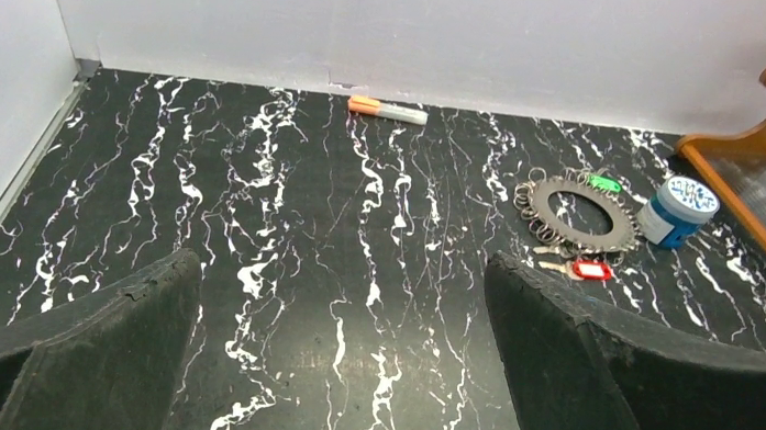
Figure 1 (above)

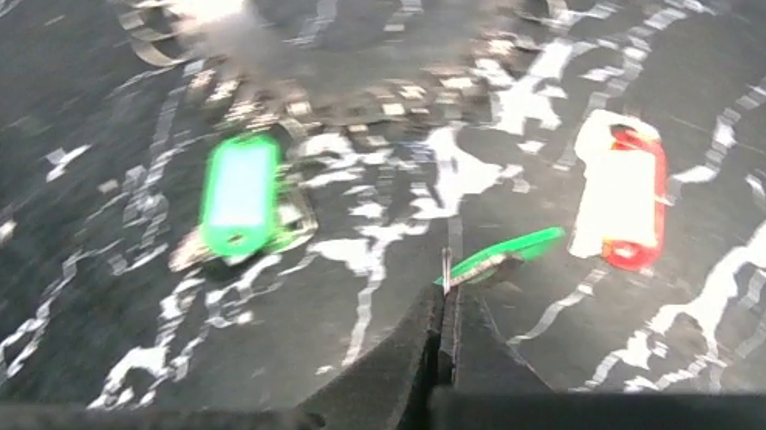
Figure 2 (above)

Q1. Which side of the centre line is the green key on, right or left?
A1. Left.

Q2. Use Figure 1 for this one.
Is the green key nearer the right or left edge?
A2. Right.

